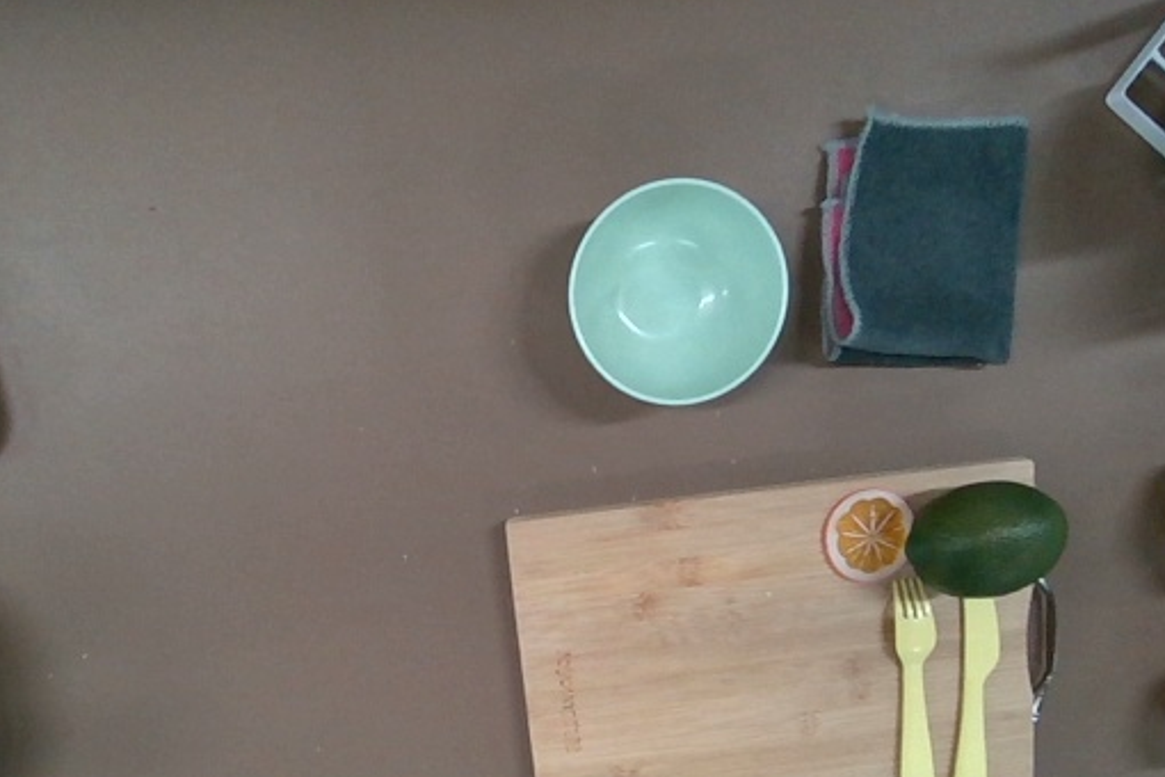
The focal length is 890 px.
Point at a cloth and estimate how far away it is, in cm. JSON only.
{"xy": [921, 204], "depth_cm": 50.4}
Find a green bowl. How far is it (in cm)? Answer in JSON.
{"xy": [679, 277], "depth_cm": 51.4}
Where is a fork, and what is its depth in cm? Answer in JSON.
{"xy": [912, 604], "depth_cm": 54.8}
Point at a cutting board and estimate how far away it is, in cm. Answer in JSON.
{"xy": [713, 679], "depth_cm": 56.2}
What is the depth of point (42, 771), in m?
0.577
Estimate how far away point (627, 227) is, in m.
0.492
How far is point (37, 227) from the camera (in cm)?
51.6
